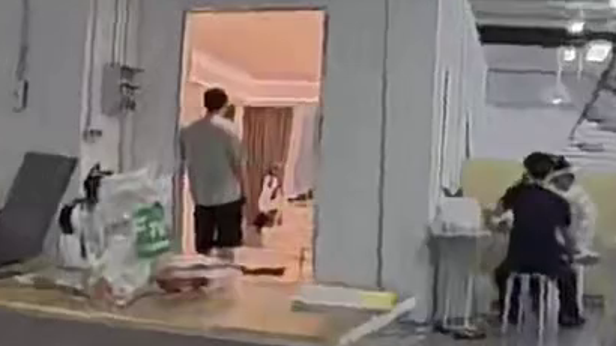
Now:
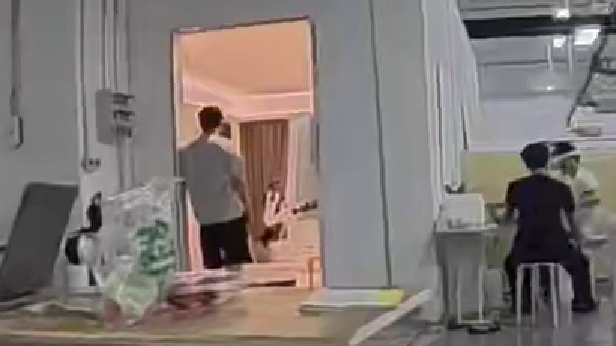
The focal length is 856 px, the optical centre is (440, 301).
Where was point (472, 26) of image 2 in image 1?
[485, 31]
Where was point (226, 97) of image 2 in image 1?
[232, 79]
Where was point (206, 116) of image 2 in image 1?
[211, 97]
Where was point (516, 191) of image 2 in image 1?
[511, 198]
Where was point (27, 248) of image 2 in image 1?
[22, 216]
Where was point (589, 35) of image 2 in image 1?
[600, 51]
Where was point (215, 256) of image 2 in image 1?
[207, 238]
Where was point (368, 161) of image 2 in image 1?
[369, 157]
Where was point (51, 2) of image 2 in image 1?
out of view
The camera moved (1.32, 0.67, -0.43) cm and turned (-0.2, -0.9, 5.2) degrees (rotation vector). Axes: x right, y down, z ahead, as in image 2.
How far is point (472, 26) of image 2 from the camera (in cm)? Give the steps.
In image 1: (485, 31)
Lens distortion: too large to triangulate
Depth: about 797.1 cm
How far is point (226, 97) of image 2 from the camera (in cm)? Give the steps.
In image 1: (232, 79)
Lens distortion: too large to triangulate
Depth: about 668.8 cm
